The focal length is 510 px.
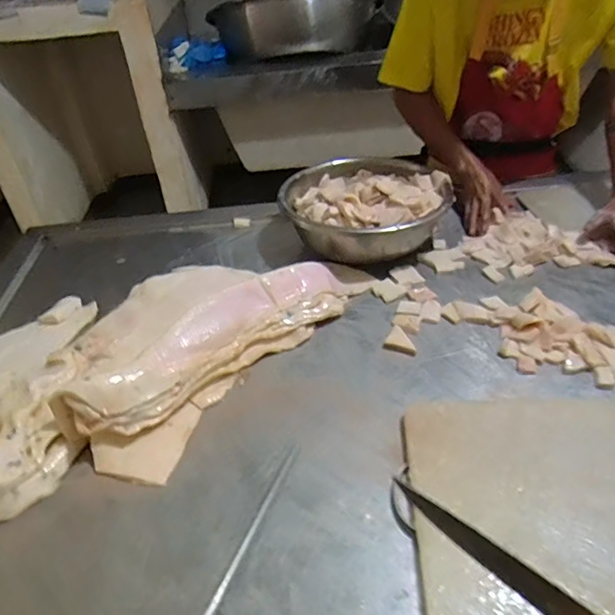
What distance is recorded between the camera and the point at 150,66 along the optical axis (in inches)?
68.37

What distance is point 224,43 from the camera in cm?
193.5

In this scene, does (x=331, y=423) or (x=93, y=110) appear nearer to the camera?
(x=331, y=423)

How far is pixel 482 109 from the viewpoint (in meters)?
1.111

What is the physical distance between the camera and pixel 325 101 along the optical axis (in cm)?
188.5

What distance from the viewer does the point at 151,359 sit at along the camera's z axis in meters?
0.737

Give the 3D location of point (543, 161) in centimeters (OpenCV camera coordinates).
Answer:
(52.6, -32.4, 113.2)

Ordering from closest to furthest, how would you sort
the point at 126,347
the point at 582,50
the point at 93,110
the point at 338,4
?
the point at 126,347 → the point at 582,50 → the point at 338,4 → the point at 93,110

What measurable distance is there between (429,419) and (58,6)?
5.708 ft

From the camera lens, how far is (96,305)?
0.970m

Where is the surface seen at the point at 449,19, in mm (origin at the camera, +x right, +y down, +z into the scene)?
(276, -559, 989)

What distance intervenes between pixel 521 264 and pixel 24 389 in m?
0.881

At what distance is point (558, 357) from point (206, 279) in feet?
2.082

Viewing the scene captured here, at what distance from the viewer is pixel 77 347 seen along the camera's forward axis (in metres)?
0.860

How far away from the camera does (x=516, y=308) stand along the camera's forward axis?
0.844m

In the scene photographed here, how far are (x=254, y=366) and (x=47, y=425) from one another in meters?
0.310

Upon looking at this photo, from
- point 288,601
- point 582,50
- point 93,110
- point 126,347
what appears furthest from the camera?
point 93,110

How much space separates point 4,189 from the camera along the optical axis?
79.34 inches

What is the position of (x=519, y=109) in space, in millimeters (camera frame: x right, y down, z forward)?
(448, -418, 1076)

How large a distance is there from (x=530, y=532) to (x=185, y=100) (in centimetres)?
188.6

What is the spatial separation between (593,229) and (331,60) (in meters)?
1.266

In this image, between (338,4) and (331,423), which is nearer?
(331,423)

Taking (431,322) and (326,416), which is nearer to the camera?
(326,416)
